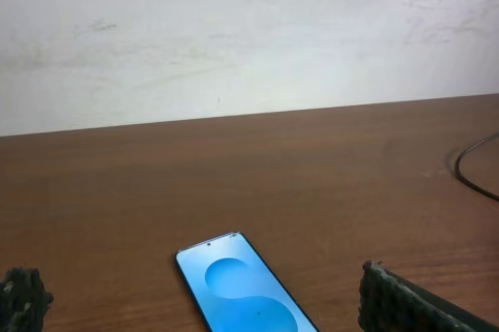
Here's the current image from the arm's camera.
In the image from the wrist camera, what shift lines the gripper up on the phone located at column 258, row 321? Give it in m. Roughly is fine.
0.04 m to the right, 0.15 m down
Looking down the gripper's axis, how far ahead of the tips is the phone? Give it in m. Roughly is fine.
0.11 m
